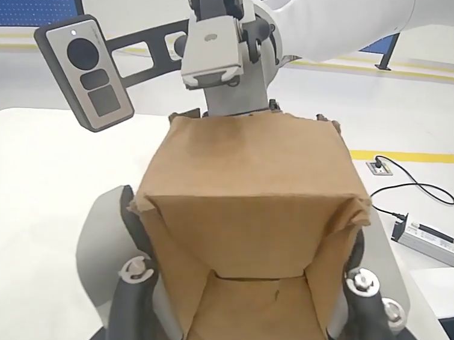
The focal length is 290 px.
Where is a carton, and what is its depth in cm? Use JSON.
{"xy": [247, 175], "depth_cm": 9.3}
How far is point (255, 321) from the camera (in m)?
0.114
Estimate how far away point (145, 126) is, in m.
0.493
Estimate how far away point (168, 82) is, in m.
2.126
